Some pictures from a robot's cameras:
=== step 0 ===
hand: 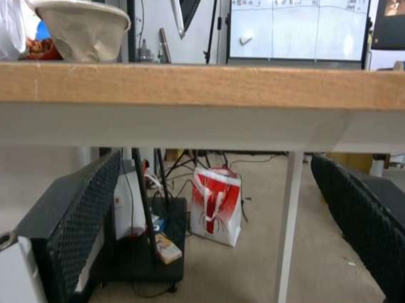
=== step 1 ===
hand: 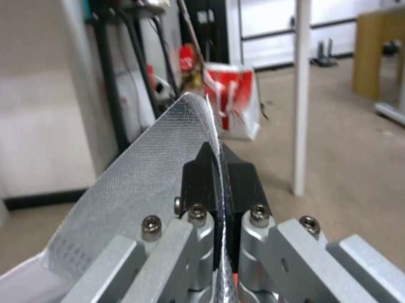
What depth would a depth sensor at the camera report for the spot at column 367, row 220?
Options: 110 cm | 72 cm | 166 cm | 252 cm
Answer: 72 cm
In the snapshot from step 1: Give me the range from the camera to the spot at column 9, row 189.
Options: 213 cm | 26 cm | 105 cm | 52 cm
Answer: 105 cm
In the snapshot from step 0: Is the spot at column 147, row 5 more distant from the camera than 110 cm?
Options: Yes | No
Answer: Yes
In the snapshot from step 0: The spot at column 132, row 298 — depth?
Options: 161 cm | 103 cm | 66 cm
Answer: 103 cm
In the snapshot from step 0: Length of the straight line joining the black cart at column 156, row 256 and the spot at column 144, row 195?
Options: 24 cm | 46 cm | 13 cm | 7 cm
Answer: 24 cm
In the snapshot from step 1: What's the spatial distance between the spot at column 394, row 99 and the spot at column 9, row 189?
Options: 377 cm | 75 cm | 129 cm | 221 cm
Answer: 221 cm
